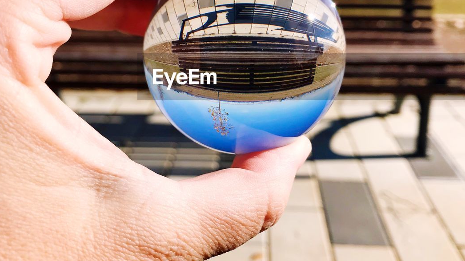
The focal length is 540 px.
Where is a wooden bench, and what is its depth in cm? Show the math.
Position in the image: (368, 36)
Edges: (55, 58), (462, 58)
Apparent size = 462 - 55 = 407 px
Real size ≈ 170.0 cm
Depth = focal length × real size / apparent size = 540 × 170.0 / 407 = 225.6 cm
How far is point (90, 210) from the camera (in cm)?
91.6
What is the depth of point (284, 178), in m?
1.060
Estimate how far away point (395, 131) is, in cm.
228.7
